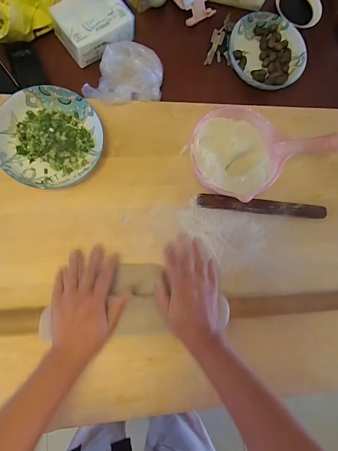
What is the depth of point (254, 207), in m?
0.53
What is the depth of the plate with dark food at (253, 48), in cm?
63.2
